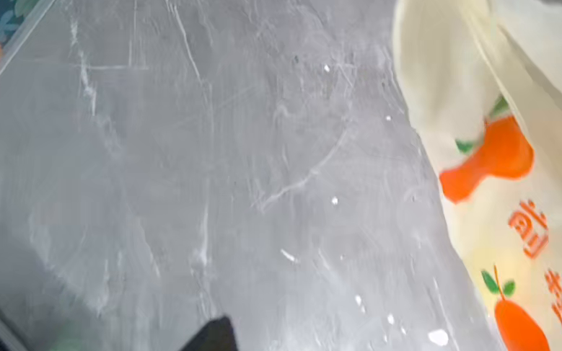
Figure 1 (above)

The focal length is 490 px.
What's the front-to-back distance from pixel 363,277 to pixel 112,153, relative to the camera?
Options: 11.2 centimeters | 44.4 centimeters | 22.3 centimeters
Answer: 11.2 centimeters
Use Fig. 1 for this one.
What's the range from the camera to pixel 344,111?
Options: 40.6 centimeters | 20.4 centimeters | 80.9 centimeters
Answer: 40.6 centimeters
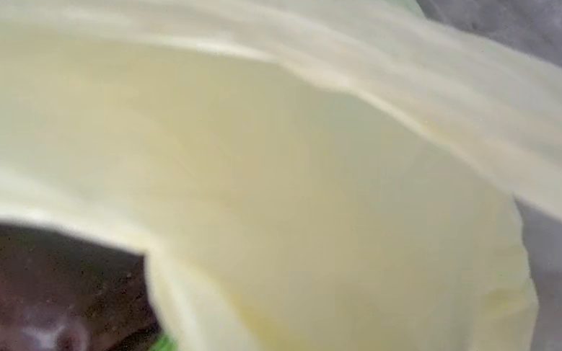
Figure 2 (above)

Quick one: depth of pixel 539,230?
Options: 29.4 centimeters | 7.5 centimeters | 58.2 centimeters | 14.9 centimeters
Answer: 14.9 centimeters
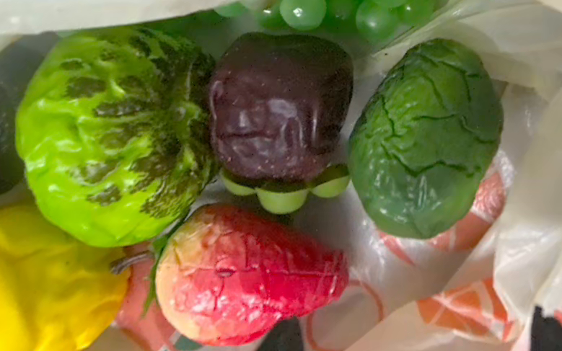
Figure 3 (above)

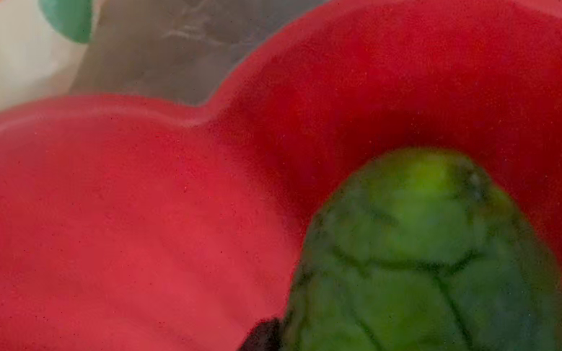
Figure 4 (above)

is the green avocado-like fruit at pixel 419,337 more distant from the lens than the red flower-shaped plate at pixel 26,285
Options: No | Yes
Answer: No
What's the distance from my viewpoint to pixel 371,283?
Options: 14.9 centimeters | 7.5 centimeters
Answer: 7.5 centimeters
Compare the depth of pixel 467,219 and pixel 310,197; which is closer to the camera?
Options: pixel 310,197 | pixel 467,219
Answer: pixel 467,219
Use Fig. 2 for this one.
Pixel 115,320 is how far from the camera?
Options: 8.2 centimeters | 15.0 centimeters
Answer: 15.0 centimeters
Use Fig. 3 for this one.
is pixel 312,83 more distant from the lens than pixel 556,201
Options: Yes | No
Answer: Yes
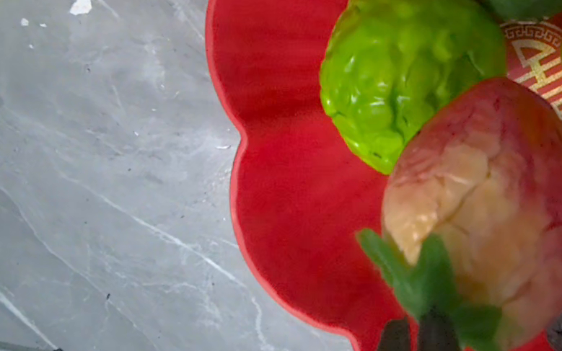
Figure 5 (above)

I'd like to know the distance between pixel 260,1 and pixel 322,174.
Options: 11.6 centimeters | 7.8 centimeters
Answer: 7.8 centimeters
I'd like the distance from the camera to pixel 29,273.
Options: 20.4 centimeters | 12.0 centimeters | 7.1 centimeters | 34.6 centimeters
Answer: 34.6 centimeters
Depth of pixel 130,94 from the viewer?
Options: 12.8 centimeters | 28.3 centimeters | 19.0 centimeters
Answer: 28.3 centimeters
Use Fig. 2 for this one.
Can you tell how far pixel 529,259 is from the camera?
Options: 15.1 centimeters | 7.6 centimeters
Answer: 15.1 centimeters
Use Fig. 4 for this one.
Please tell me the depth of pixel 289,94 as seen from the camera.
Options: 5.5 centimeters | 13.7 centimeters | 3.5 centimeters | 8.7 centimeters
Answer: 8.7 centimeters
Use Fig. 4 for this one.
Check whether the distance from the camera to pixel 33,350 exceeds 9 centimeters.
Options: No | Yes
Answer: Yes
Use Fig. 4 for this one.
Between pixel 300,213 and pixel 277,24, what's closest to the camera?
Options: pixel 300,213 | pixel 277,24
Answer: pixel 300,213
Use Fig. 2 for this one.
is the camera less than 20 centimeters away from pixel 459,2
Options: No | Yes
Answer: Yes
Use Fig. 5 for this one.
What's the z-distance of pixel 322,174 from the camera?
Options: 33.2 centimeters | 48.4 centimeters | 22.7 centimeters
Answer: 22.7 centimeters
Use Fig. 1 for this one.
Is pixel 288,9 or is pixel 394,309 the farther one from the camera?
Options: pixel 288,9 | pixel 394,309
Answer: pixel 288,9
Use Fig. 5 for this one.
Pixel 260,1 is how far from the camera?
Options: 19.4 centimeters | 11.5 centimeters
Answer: 19.4 centimeters
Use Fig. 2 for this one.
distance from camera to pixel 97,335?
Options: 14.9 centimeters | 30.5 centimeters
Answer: 14.9 centimeters
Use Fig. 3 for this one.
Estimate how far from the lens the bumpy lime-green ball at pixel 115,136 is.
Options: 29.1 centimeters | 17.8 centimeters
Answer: 17.8 centimeters
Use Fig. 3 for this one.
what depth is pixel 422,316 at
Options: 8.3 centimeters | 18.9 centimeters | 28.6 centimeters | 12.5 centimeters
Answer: 18.9 centimeters
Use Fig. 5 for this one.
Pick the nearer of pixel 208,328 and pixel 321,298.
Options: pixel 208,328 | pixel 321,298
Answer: pixel 321,298
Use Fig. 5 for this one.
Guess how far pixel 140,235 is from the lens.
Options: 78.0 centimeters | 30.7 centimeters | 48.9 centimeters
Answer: 30.7 centimeters
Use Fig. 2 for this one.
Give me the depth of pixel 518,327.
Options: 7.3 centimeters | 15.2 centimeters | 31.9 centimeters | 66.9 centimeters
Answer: 15.2 centimeters
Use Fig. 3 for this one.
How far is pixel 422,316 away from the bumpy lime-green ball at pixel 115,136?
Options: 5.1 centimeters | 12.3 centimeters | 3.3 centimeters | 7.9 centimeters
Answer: 12.3 centimeters
